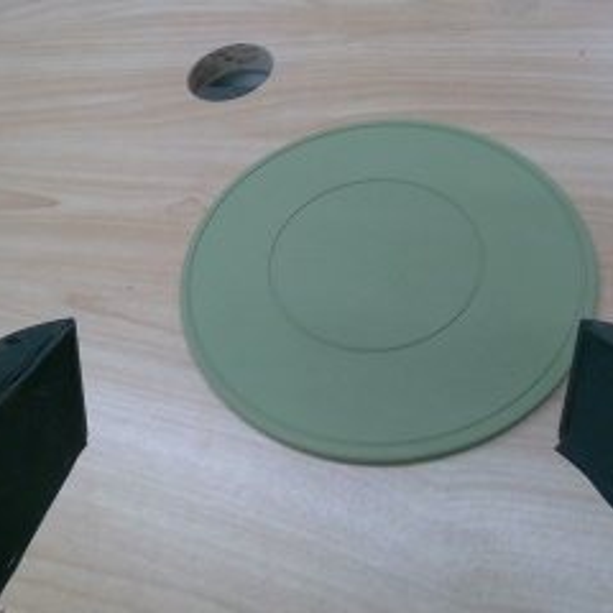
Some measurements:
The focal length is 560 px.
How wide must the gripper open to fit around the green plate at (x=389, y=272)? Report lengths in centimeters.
15.6 cm
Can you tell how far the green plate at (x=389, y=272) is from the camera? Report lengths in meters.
0.216 m
